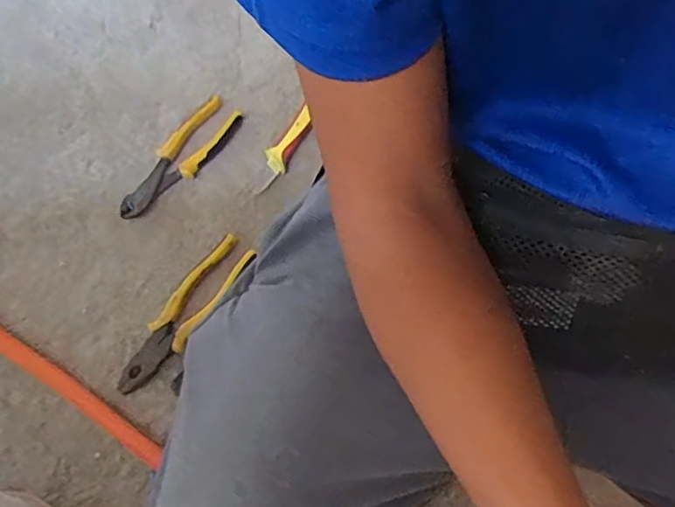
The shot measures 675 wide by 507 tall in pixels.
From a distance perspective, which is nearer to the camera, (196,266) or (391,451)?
(391,451)

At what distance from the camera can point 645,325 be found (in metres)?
0.392

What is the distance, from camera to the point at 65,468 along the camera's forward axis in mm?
643

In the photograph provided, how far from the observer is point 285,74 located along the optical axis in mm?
829

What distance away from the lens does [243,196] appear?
0.759 meters

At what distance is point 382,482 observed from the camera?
15.06 inches

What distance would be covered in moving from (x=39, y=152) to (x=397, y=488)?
59.8 cm

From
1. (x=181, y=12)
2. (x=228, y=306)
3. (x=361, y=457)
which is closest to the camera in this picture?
(x=361, y=457)

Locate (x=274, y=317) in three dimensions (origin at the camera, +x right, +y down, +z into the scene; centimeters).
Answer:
(-4.4, 4.4, 41.3)

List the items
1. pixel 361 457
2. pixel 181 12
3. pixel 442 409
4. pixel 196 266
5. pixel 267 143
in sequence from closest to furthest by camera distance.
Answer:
pixel 442 409 → pixel 361 457 → pixel 196 266 → pixel 267 143 → pixel 181 12

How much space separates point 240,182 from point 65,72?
0.950ft

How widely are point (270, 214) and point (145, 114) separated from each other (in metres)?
0.214

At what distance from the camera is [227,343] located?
0.440m

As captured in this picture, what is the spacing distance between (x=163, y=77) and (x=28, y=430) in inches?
18.56

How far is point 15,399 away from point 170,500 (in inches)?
13.41

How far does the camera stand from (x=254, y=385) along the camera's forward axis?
0.390 m

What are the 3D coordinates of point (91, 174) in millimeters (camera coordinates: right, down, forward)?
(-312, -100, 762)

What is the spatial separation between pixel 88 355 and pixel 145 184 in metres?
0.217

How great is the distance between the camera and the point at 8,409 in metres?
0.646

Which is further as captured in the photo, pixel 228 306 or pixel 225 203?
pixel 225 203

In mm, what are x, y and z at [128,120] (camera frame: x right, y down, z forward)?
(-271, -173, 779)

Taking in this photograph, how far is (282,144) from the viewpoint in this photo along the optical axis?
2.545 feet

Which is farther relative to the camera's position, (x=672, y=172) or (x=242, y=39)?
(x=242, y=39)
